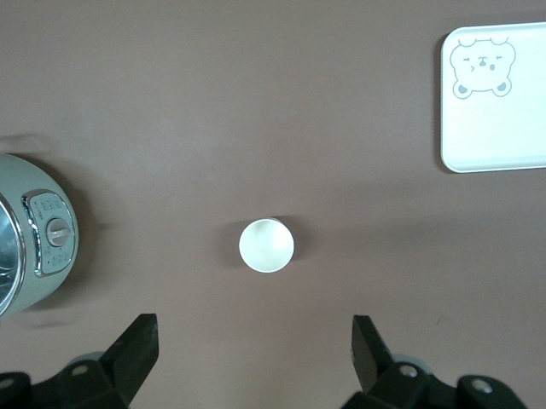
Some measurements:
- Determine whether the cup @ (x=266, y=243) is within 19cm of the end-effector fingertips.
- no
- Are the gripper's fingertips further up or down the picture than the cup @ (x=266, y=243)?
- down
